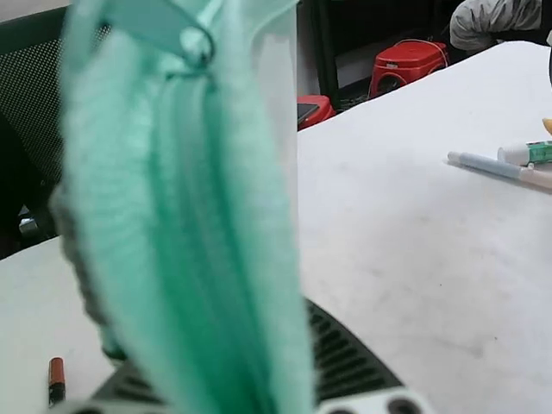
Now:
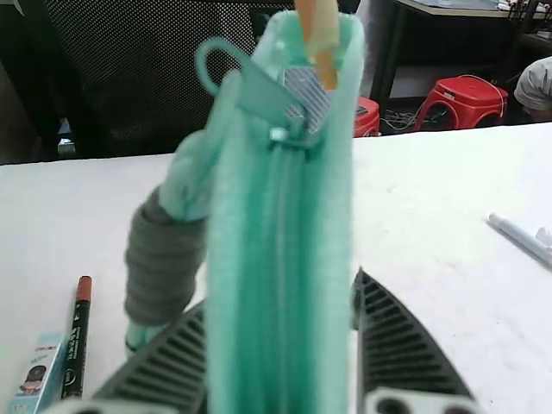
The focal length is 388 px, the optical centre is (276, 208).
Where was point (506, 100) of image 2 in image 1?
[446, 51]
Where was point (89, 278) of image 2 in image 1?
[59, 359]
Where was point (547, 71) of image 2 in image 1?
[472, 10]
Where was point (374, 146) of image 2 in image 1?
[319, 131]
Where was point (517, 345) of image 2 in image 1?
[508, 270]
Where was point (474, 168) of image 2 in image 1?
[420, 118]
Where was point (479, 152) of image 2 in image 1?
[420, 101]
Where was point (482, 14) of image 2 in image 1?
out of view
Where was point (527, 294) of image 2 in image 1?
[504, 216]
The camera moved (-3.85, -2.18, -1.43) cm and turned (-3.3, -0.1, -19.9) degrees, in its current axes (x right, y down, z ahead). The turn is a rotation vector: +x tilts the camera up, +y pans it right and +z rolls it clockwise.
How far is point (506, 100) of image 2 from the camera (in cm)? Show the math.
In image 1: (446, 51)
Lens distortion: small
Without the rotation = (446, 51) rotated by (3.3, 0.1, 19.9) degrees = (498, 94)
Parallax in x = 498 - 506 = -8 px, too small to triangulate
Depth by eye ≈ 167.7 cm
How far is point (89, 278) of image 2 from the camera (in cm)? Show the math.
In image 1: (59, 359)
Lens distortion: small
Without the rotation = (59, 359) rotated by (3.3, 0.1, 19.9) degrees = (29, 253)
Parallax in x = 29 - 89 = -60 px
Pixels from centre = 29 - 276 = -247 px
Depth = (focal length × move right - pixels from centre × move ahead) / parallax = (388 × (-3.85) - (-247) × (-1.43)) / (-60) = (-1493.8 - 353.21) / (-60) = -1847.01 / (-60) = 30.8 cm
